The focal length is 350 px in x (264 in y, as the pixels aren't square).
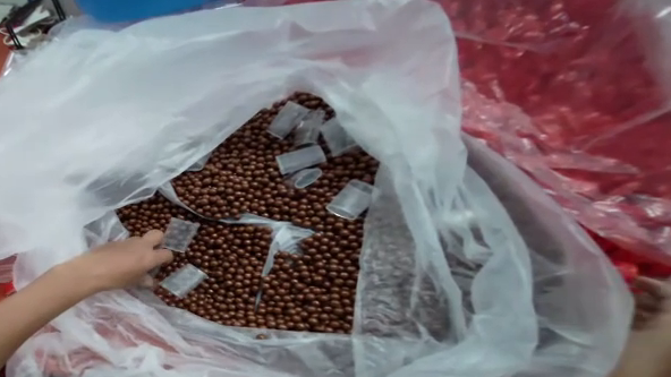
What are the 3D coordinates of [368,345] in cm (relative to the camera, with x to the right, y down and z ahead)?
(4.1, 19.3, 35.9)

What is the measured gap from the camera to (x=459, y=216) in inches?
17.26

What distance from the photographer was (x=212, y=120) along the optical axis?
417mm

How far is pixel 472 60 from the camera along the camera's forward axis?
0.715m

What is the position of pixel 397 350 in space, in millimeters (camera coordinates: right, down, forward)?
(64, 197, 362)

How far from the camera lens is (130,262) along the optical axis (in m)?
0.310

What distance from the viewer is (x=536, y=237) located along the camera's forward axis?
0.466 m

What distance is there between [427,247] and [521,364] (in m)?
0.140

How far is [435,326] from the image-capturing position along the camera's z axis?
378 millimetres

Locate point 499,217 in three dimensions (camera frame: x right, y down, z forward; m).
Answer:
(0.134, 0.042, 0.427)

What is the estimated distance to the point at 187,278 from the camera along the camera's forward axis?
406mm

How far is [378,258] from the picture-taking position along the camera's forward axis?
424 millimetres

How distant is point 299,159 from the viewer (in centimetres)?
50.7

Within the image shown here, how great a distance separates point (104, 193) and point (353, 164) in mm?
296
